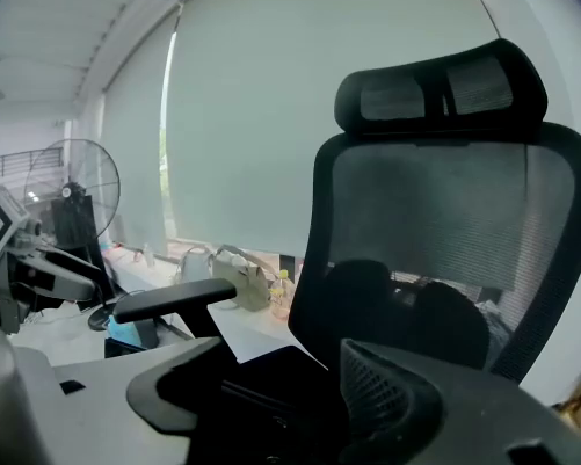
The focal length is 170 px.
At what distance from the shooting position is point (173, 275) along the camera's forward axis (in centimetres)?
98.9

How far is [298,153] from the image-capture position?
648 mm

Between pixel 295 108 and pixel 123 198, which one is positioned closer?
pixel 295 108

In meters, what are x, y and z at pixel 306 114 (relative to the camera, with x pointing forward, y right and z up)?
(0.606, 0.064, 0.446)

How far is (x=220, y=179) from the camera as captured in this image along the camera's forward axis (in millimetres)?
811

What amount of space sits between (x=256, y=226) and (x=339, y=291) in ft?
1.719

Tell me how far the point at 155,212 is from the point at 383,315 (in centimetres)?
145.2

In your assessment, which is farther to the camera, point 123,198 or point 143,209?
point 123,198

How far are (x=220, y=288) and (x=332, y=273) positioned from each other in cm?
24.2

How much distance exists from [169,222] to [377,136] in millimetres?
1233

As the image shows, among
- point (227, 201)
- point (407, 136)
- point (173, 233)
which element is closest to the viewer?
point (407, 136)

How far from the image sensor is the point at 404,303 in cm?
26.5

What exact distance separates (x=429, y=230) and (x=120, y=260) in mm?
2244

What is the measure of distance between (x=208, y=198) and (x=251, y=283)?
505mm

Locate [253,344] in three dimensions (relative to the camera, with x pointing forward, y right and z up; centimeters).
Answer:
(63.0, -15.2, -46.6)

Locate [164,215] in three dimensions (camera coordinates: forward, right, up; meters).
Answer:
(1.062, -0.876, 0.140)

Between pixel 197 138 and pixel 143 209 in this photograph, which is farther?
pixel 143 209

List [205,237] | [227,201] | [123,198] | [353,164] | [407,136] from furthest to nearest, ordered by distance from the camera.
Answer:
1. [123,198]
2. [205,237]
3. [227,201]
4. [353,164]
5. [407,136]

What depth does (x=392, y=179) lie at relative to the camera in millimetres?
316

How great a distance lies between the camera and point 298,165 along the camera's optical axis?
657 millimetres

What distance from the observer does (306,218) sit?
2.231ft

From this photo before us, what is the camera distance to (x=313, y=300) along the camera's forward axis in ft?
1.223

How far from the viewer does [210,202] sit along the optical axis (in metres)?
0.864
